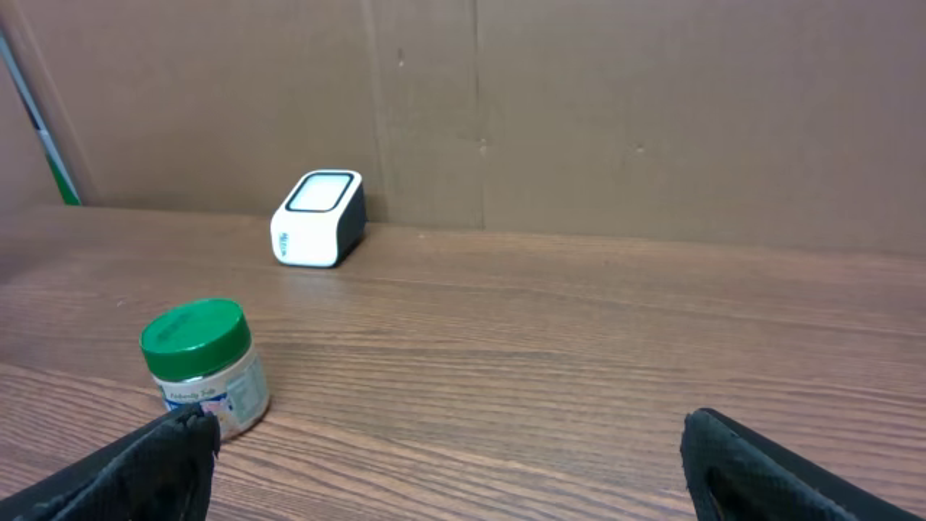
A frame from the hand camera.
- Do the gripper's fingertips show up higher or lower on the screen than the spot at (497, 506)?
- In the frame, the gripper's fingertips appear higher than the spot at (497, 506).
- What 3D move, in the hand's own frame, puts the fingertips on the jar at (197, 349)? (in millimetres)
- Move 168 millimetres left, 105 millimetres down and 174 millimetres forward.
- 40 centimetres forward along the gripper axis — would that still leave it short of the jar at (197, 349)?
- No.
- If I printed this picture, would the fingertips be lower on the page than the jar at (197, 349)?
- Yes.
